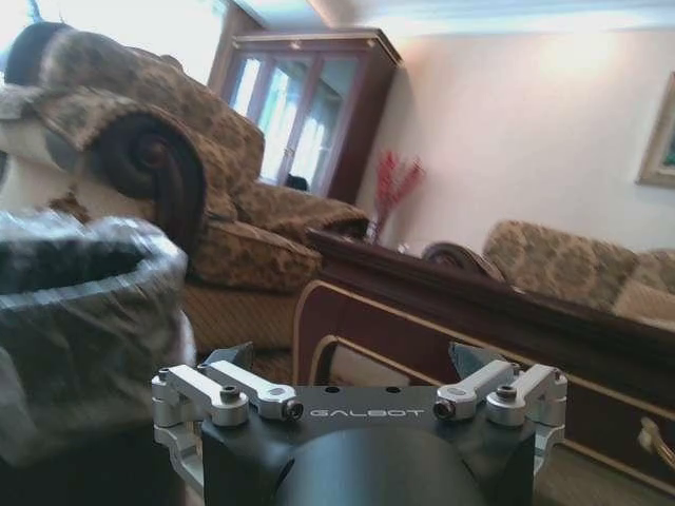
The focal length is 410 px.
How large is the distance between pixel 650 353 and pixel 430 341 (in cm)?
30.8

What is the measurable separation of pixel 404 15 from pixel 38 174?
308.5 centimetres

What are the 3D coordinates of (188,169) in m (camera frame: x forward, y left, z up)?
(1.031, 0.363, 0.217)

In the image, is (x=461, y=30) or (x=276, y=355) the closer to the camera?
(x=276, y=355)

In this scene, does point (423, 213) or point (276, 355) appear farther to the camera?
point (423, 213)

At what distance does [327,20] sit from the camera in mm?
3503

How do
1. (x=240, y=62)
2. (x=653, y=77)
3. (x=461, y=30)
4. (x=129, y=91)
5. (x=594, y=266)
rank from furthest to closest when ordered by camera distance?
(x=240, y=62), (x=461, y=30), (x=653, y=77), (x=594, y=266), (x=129, y=91)

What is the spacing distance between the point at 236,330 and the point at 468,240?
6.332ft

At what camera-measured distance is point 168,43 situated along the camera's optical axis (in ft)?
11.361

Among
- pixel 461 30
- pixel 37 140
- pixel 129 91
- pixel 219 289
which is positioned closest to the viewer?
pixel 37 140

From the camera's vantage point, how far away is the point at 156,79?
153.5 cm

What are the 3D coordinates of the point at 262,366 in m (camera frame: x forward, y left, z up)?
(1.463, 0.253, -0.393)

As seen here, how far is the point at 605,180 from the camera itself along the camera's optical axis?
2452mm

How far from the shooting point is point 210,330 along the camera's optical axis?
1273mm

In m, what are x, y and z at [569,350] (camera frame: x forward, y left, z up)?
(0.606, -0.348, -0.140)

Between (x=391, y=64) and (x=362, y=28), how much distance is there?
1.193 feet

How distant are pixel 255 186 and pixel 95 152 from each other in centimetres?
108.4

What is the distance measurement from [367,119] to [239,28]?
1.741m

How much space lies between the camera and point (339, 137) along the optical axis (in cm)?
301.3

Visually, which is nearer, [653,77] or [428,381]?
[428,381]

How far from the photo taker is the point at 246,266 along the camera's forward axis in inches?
48.44

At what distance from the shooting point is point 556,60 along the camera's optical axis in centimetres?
269.6

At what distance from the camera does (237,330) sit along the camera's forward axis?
54.04 inches
